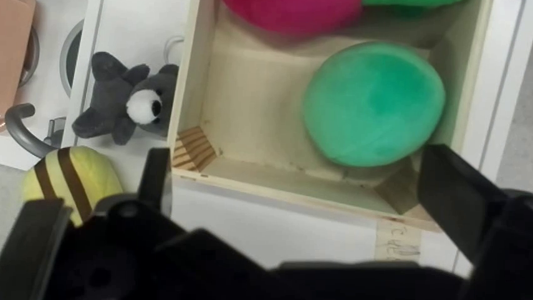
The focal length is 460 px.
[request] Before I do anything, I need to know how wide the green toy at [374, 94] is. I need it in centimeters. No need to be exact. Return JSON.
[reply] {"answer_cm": 6}
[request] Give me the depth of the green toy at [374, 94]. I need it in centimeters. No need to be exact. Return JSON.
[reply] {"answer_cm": 20}
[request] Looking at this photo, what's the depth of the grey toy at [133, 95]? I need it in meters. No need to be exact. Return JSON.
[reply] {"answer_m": 0.24}
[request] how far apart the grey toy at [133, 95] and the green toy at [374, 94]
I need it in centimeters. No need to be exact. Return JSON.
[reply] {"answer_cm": 12}
